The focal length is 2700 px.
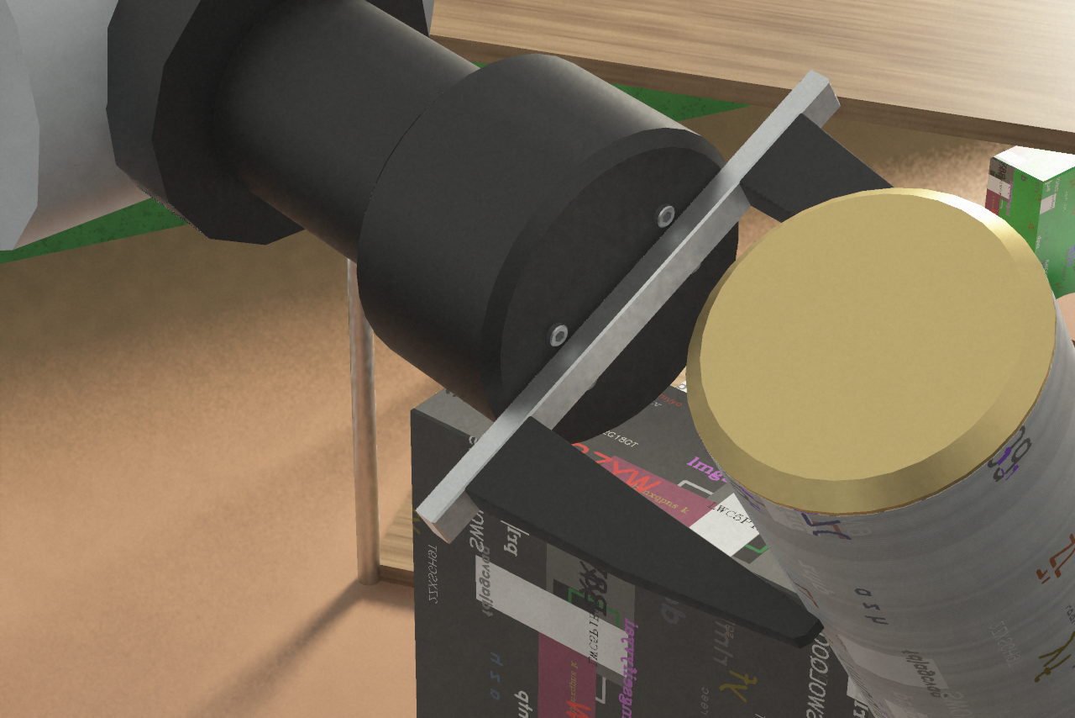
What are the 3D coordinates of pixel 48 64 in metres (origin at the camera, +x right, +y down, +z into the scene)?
(-0.110, -0.066, 0.609)

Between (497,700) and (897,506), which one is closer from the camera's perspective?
(897,506)

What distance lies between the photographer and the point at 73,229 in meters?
1.250

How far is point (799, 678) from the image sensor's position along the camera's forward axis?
0.740 m

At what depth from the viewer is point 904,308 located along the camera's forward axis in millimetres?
465

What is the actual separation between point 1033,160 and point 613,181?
0.631m

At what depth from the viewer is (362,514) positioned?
102.8cm

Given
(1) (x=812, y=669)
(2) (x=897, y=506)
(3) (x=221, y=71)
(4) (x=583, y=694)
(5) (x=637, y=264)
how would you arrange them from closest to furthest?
1. (2) (x=897, y=506)
2. (5) (x=637, y=264)
3. (3) (x=221, y=71)
4. (1) (x=812, y=669)
5. (4) (x=583, y=694)

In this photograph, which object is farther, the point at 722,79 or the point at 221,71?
the point at 722,79

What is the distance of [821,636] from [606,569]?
0.206 metres

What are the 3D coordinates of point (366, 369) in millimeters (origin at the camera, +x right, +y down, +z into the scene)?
(-63, 4, 991)

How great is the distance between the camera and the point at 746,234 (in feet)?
4.168

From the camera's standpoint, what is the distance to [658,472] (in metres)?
0.773

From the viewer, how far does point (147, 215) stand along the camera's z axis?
1263 mm

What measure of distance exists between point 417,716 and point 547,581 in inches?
3.80

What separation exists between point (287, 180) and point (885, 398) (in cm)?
19.1

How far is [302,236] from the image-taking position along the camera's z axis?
1.266 metres

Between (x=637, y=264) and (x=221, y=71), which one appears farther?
(x=221, y=71)

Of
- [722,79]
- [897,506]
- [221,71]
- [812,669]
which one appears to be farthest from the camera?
[722,79]

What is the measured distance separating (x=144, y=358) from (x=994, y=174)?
0.376m

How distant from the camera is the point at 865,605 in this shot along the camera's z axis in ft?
1.585

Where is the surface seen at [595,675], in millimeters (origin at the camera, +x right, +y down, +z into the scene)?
(17, 93, 797)

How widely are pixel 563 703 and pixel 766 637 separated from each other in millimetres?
94
